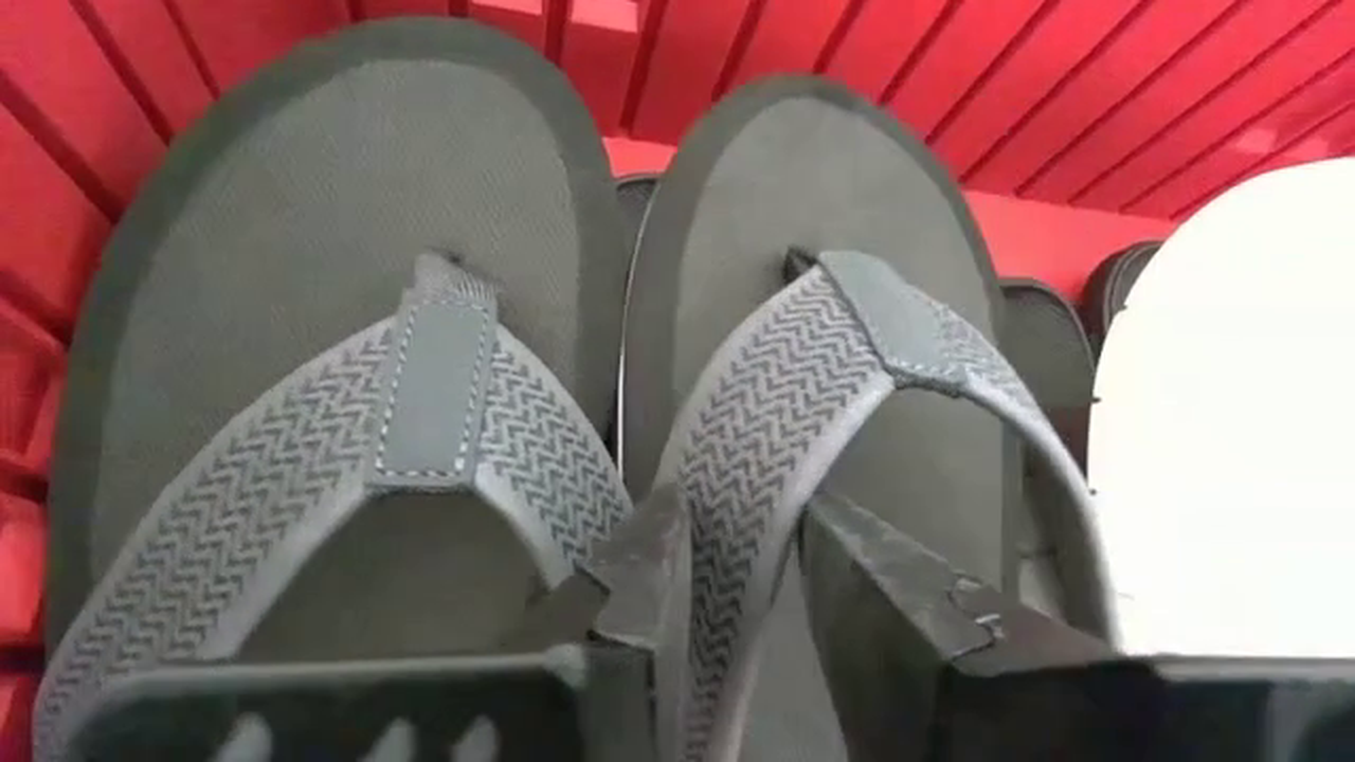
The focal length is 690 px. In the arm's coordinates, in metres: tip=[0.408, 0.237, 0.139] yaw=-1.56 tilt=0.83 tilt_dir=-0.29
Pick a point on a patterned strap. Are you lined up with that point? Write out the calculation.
Patterned strap: at (850, 339)
Where the gripper would land if lowered straight down: (746, 508)
Error right in the picture: about 0.011 m
Error up in the picture: about 0.023 m
Picture right, in the arm's axes = (cos(yaw), sin(yaw)) = (cos(-1.56), sin(-1.56)) = (0.011, -1.000)
Picture up, in the arm's axes = (-sin(yaw), cos(yaw)) = (1.000, 0.011)
Move = error right * picture right + error up * picture up = 0.011 * (0.011, -1.000) + 0.023 * (1.000, 0.011) = (0.023, -0.011) m
New position = tip + move = (0.408, 0.237) + (0.023, -0.011) = (0.431, 0.226) m
Distance to move = sqrt(0.023^2 + (-0.011)^2) = 0.025 m
Lined up (within 0.02 m)? 0.025 >= 0.02, so no
